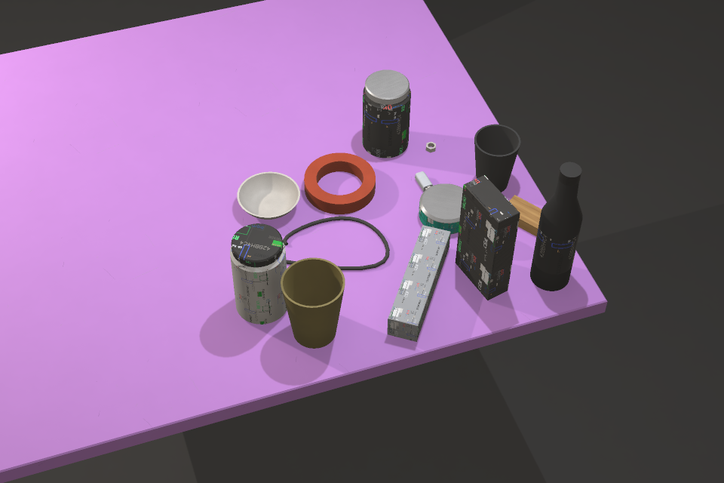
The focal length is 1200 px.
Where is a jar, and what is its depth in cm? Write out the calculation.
Pixel: (259, 273)
Endpoints: (232, 275), (283, 272)
Size in pixels = √((283 - 232)² + (275 - 272)²) = 51 px
Real size ≈ 7.2 cm
Depth = focal length × real size / size in pixels = 1200 × 7.2 / 51 = 169.4 cm
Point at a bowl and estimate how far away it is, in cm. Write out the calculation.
Pixel: (268, 195)
Endpoints: (237, 195), (299, 195)
Size in pixels = 299 - 237 = 62 px
Real size ≈ 10.0 cm
Depth = focal length × real size / size in pixels = 1200 × 10.0 / 62 = 193.5 cm
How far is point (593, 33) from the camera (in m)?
3.458
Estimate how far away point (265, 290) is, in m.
1.700
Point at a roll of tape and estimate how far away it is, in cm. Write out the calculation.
Pixel: (339, 201)
Endpoints: (304, 183), (375, 183)
Size in pixels = 375 - 304 = 71 px
Real size ≈ 11.4 cm
Depth = focal length × real size / size in pixels = 1200 × 11.4 / 71 = 192.7 cm
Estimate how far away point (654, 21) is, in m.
3.497
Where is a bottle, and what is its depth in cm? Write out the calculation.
Pixel: (558, 232)
Endpoints: (539, 222), (579, 230)
Size in pixels = √((579 - 539)² + (230 - 222)²) = 41 px
Real size ≈ 5.8 cm
Depth = focal length × real size / size in pixels = 1200 × 5.8 / 41 = 169.8 cm
